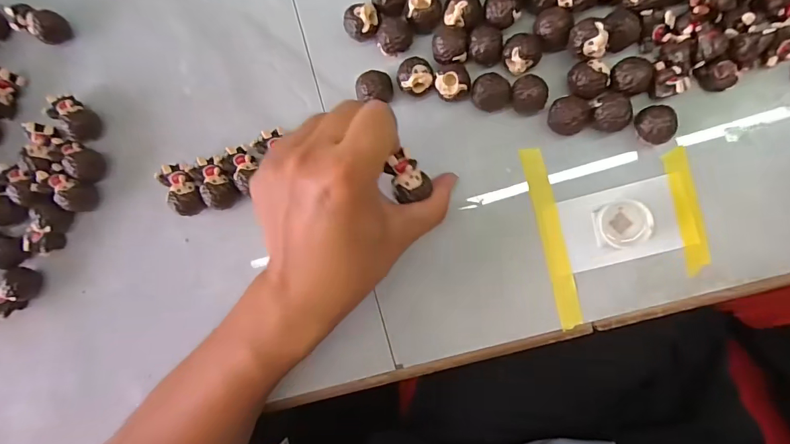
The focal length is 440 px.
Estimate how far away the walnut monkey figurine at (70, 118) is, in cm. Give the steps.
Edges: (51, 96), (96, 138)
Actual span ≈ 4.8 cm
Span in pixels = sqrt((96 - 51)^2 + (138 - 96)^2) = 62 px
Depth = focal length * actual span / span in pixels = 440 * 4.8 / 62 = 34.1 cm
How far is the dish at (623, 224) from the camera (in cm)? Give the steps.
Edges: (593, 222), (654, 222)
Actual span ≈ 4.1 cm
Span in pixels = 654 - 593 = 61 px
Depth = focal length * actual span / span in pixels = 440 * 4.1 / 61 = 29.6 cm
